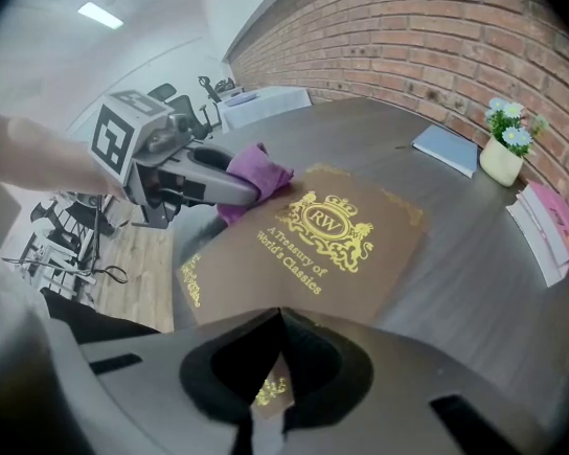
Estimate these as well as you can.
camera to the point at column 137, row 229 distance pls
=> 157.9cm
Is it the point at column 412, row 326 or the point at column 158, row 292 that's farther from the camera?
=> the point at column 158, row 292
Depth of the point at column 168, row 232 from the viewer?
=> 139.5cm
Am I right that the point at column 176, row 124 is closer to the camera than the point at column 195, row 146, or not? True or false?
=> true
